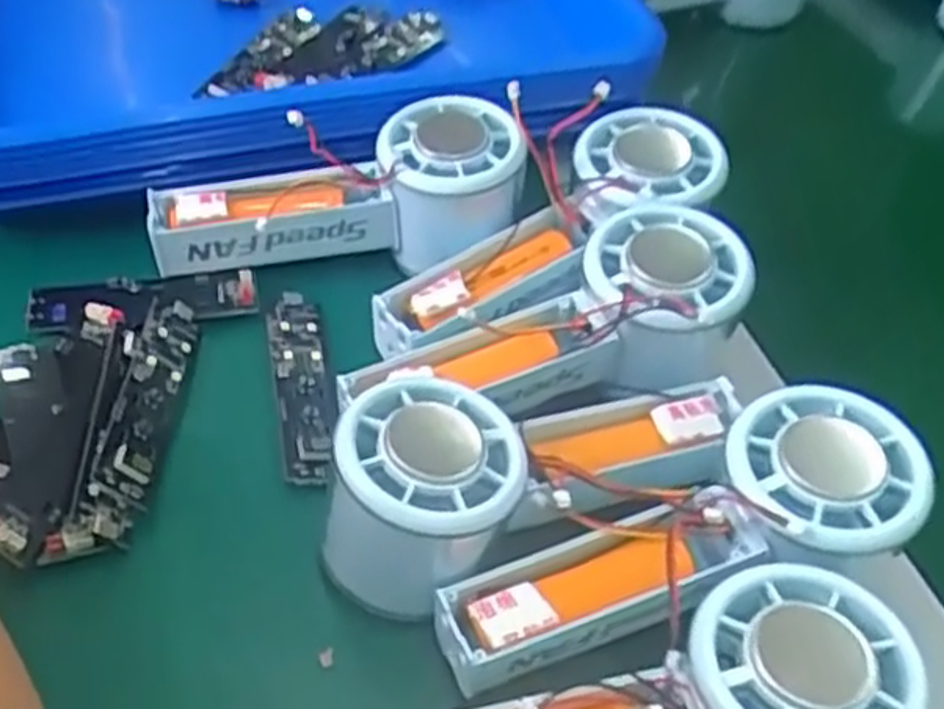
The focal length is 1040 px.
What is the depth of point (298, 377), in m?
0.386
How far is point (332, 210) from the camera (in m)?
0.402
